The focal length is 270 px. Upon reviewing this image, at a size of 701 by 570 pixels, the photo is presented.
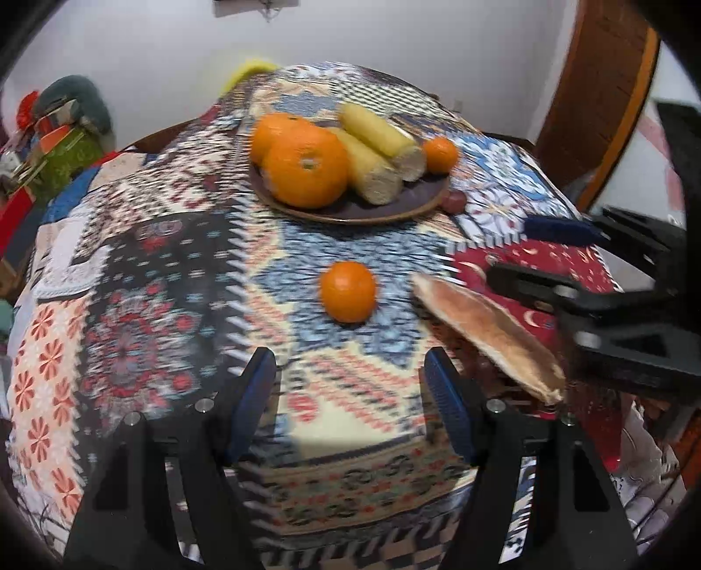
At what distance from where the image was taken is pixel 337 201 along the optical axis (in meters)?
0.210

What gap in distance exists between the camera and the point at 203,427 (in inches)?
2.37

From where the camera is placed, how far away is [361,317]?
143 millimetres

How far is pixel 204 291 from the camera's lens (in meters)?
0.147

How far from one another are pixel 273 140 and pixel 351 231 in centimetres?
10.0

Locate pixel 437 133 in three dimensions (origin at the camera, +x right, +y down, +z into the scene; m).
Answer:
(0.117, -0.204, 0.315)

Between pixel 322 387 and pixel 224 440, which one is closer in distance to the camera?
pixel 224 440

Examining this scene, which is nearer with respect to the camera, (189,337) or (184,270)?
(189,337)

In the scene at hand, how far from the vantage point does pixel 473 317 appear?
5.16 inches

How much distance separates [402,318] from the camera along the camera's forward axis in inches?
6.00

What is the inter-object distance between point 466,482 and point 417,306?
10.5cm

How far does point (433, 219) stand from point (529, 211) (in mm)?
112

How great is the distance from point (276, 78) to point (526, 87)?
1995 mm

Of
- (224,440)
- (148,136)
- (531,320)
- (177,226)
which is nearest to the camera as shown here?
(224,440)

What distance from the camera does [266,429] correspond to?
107mm

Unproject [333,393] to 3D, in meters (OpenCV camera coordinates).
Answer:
(-0.009, 0.053, 0.122)

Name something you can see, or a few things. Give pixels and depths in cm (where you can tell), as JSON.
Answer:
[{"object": "wooden door", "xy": [600, 101]}, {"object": "dark plate", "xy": [412, 200], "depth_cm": 21.4}, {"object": "dark red fruit", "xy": [454, 201], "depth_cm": 20.9}, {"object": "loose small orange", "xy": [348, 292], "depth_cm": 13.9}]

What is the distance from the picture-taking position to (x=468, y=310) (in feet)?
0.437
